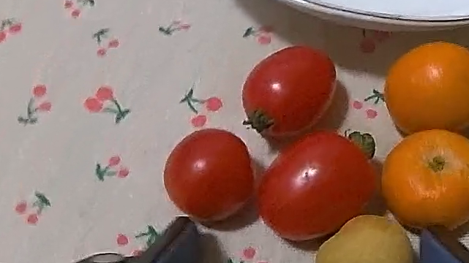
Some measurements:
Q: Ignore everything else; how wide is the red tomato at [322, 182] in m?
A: 0.036 metres
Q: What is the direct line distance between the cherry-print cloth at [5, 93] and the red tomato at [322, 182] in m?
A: 0.137 metres
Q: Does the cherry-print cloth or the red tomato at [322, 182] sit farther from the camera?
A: the cherry-print cloth
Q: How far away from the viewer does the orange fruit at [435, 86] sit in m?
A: 0.177 metres
